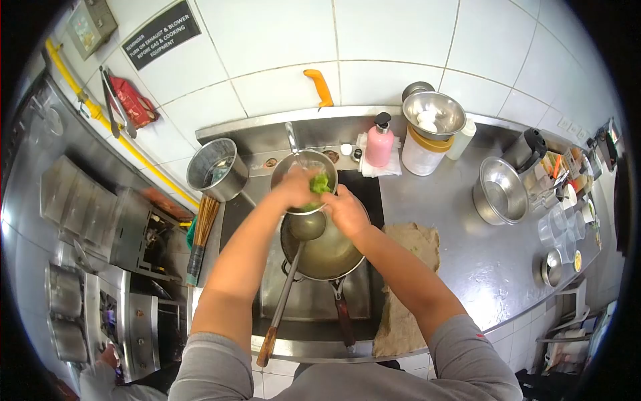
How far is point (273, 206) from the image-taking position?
39.0cm

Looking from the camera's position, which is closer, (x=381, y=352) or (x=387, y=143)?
(x=381, y=352)

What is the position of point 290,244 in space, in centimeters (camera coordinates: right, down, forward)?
(-8.7, 13.4, 66.5)

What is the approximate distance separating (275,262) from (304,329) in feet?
1.58

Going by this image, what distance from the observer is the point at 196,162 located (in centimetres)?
64.3

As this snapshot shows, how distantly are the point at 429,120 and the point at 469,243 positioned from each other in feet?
1.29

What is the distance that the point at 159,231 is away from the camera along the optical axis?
1.42 m

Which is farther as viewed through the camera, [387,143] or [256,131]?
[256,131]

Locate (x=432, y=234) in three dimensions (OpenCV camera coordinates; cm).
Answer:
(33.9, 9.0, 52.7)

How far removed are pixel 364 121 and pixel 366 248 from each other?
15.14 inches

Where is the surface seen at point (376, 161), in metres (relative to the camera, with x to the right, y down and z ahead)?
(0.188, -0.132, 0.615)

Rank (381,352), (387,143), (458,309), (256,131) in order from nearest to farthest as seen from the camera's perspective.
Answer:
(458,309) < (381,352) < (387,143) < (256,131)

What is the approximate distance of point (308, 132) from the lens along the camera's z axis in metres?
0.64

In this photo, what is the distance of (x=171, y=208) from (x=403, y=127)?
1.67 m

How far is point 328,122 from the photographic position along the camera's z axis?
60.2 cm

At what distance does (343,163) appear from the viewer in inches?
26.43

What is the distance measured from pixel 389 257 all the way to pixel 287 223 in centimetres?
38.1

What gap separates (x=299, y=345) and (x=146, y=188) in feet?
4.37

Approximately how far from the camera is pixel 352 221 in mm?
436

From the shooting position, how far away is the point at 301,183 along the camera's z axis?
0.45m

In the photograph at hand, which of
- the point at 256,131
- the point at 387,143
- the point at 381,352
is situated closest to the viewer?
the point at 381,352

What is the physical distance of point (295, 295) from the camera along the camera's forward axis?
855mm
